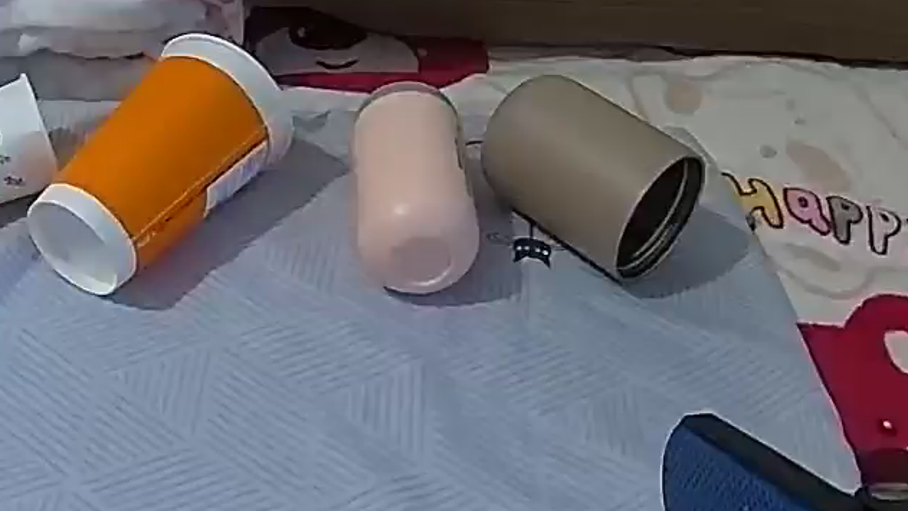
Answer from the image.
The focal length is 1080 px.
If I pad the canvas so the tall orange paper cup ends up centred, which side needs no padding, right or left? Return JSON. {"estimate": "right"}
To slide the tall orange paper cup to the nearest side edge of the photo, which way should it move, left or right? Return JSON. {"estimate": "left"}
